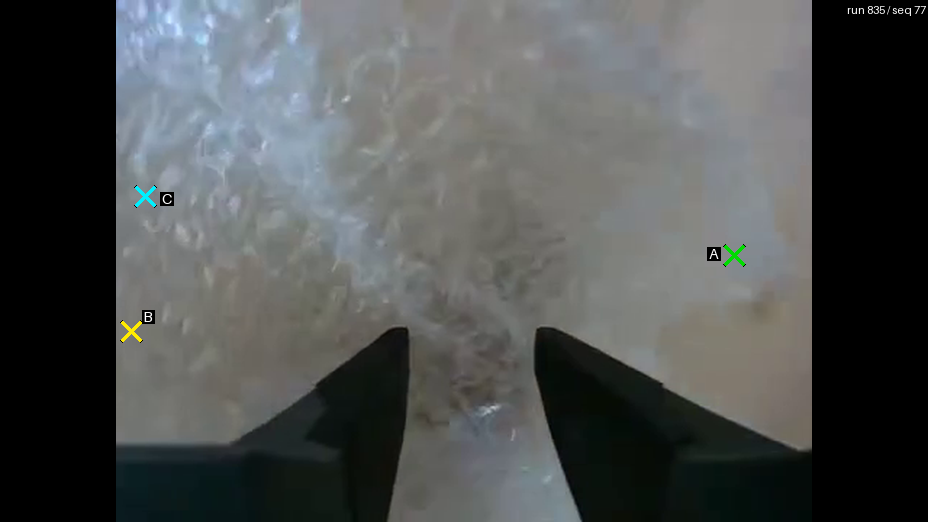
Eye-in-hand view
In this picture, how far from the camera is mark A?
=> 6.8 in
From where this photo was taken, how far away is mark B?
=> 3.7 in
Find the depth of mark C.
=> 3.7 in
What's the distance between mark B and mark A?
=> 7.3 in
